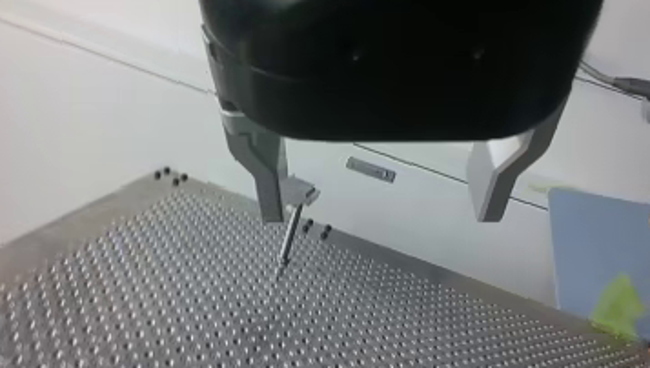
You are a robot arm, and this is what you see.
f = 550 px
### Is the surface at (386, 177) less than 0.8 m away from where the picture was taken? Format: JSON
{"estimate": false}

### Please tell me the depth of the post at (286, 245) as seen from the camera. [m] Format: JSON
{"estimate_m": 0.71}

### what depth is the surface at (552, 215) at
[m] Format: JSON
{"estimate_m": 1.15}

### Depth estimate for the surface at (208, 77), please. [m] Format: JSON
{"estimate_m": 1.40}

